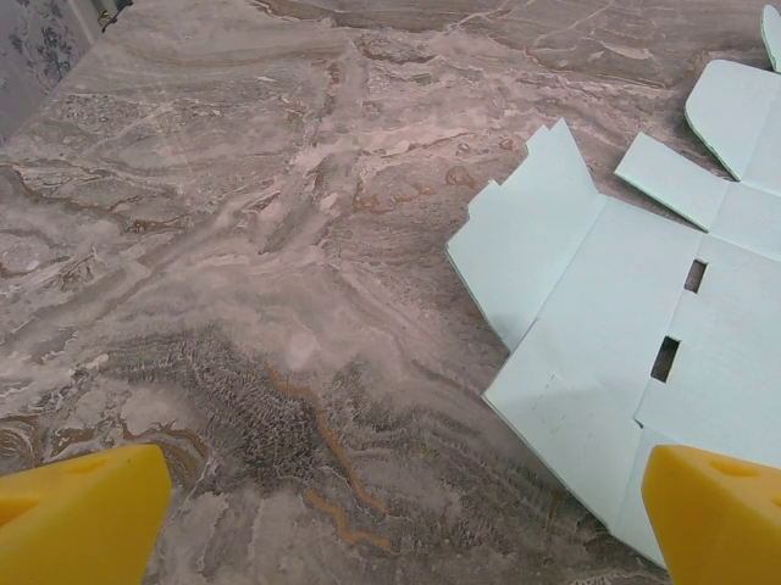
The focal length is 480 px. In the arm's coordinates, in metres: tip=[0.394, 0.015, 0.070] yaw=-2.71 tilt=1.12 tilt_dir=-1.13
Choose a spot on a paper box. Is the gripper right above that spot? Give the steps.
Paper box: pixel (622, 329)
Spot straight below the gripper: (406, 534)
Error right in the picture ≈ 0.078 m
Error up in the picture ≈ 0.067 m
Picture right, in the arm's axes = (cos(yaw), sin(yaw)) = (cos(-2.71), sin(-2.71)) = (-0.908, -0.418)
Picture up, in the arm's axes = (-sin(yaw), cos(yaw)) = (0.418, -0.908)
Move = error right × picture right + error up × picture up = 0.078 × (-0.908, -0.418) + 0.067 × (0.418, -0.908) = (-0.043, -0.093) m
Goal = tip + move = (0.394, 0.015) + (-0.043, -0.093) = (0.351, -0.078) m
Distance to move = √((-0.043)² + (-0.093)²) = 0.102 m
Lined up (within 0.02 m)? 0.102 ≥ 0.02, so no
